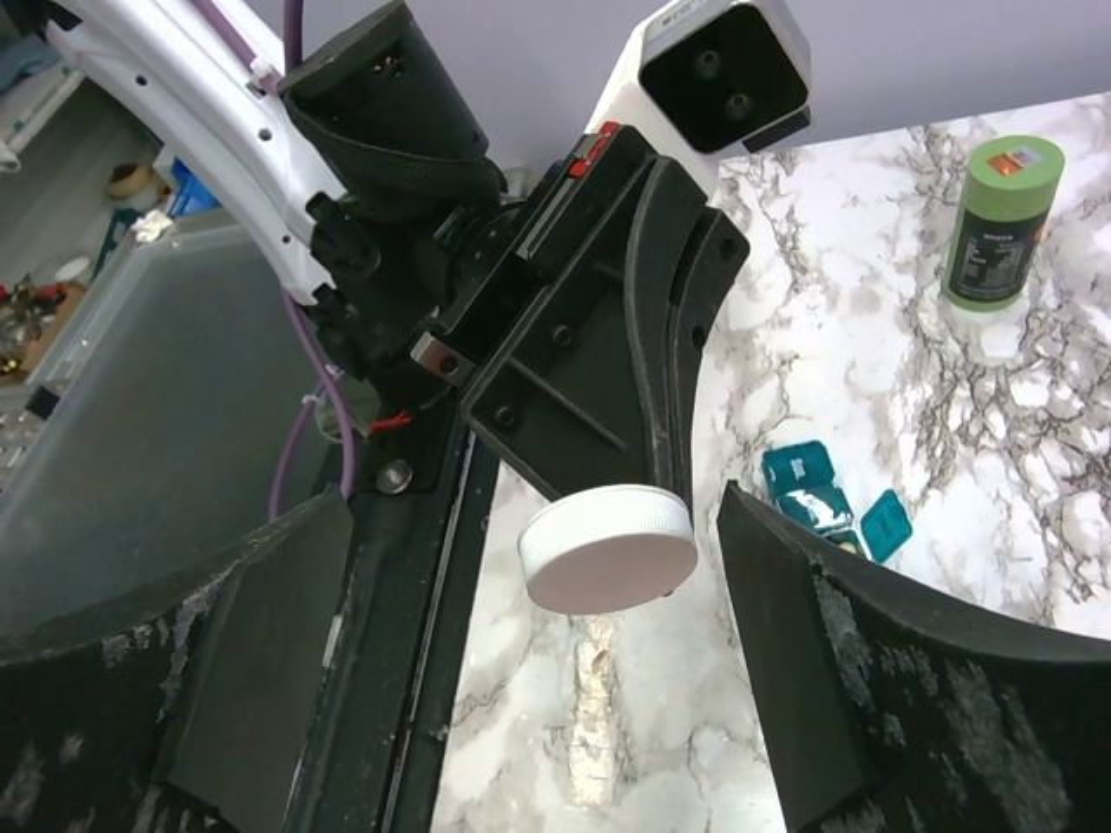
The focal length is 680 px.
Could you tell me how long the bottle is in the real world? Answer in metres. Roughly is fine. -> 0.11
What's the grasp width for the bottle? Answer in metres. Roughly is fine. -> 0.05
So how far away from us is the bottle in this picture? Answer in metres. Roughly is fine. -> 0.39
